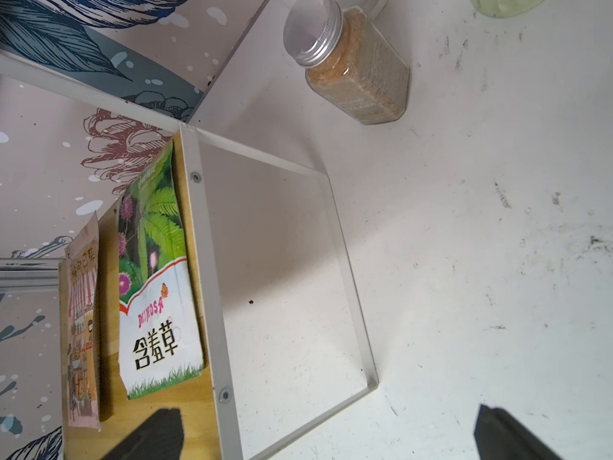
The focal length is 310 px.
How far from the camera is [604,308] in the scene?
7.24 inches

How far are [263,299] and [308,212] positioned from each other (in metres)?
0.12

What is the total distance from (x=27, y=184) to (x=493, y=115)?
0.76 metres

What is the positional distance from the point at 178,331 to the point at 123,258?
0.09 metres

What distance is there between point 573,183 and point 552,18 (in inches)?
4.43

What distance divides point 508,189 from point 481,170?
0.080ft

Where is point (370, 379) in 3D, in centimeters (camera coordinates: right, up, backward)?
(6.1, -13.1, -28.6)

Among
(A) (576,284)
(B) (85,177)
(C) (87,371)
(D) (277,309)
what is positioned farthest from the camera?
(B) (85,177)

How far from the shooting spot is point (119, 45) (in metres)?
0.48

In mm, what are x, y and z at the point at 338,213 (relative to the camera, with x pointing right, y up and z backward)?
(35, 15, -327)

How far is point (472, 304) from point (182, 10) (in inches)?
20.12

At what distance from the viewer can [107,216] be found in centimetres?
29.0

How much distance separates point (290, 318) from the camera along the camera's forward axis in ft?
1.18

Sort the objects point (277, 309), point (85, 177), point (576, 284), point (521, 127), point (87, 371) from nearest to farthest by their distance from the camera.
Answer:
point (576, 284)
point (521, 127)
point (87, 371)
point (277, 309)
point (85, 177)

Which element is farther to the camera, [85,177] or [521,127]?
[85,177]

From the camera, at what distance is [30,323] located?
0.78 m

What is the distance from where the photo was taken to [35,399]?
715 millimetres

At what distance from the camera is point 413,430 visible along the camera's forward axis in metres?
0.26

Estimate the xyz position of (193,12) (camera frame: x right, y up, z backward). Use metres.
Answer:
(-0.159, 0.287, -0.472)

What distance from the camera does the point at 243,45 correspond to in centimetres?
46.0

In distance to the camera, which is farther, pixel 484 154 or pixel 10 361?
pixel 10 361

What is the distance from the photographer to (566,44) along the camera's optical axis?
0.691ft
